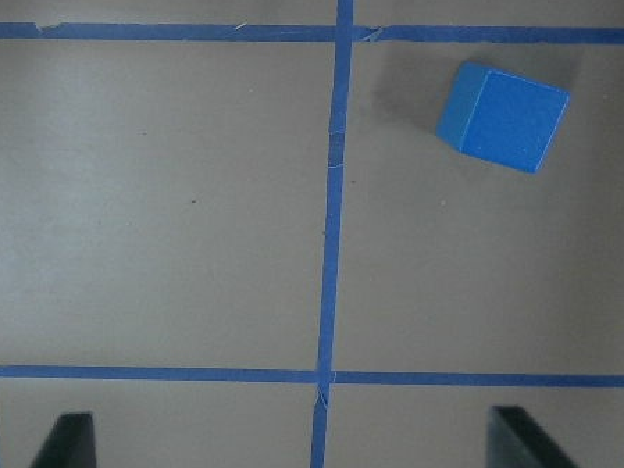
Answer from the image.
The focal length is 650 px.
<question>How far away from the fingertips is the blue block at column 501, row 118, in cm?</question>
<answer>25.8</answer>
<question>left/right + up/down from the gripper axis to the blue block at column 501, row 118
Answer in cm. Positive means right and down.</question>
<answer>[13.2, -7.6]</answer>
